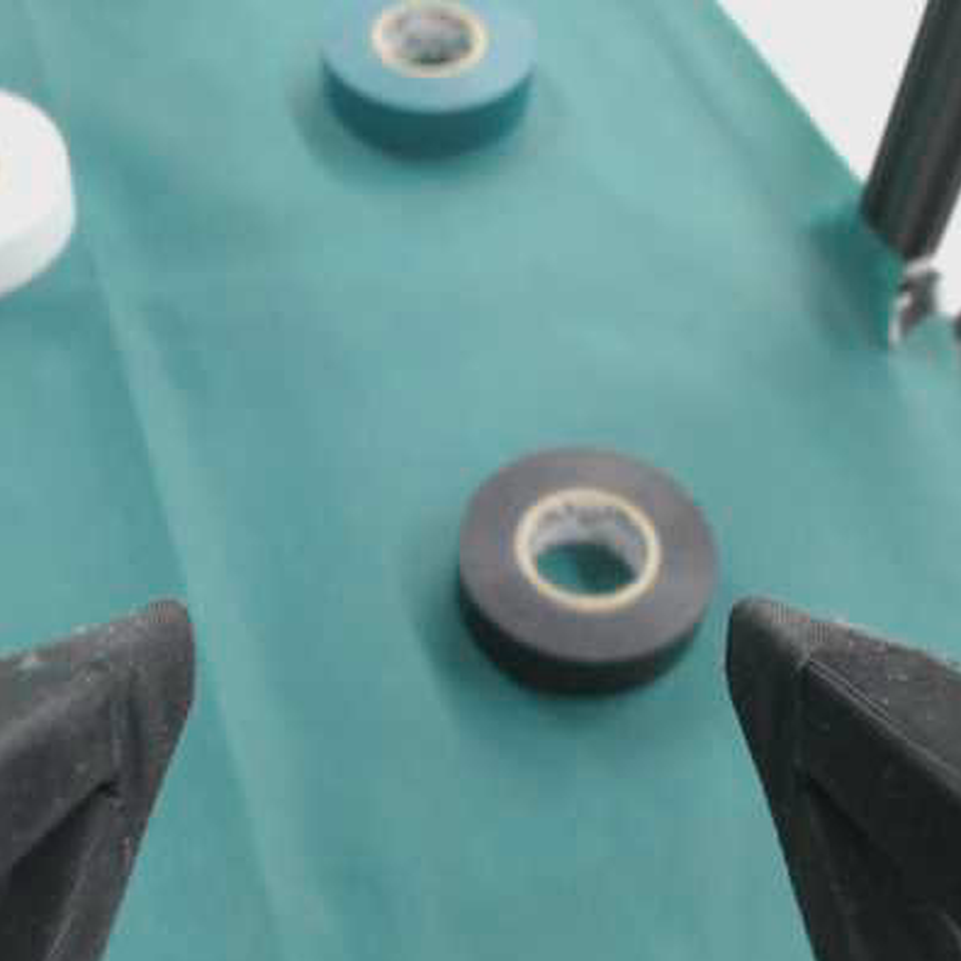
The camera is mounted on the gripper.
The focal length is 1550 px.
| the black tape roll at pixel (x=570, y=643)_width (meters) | 0.065 |
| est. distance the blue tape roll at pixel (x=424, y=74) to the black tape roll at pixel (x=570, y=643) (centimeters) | 22.0 |
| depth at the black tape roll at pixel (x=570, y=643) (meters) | 0.380 |
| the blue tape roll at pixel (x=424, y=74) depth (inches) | 19.7 |
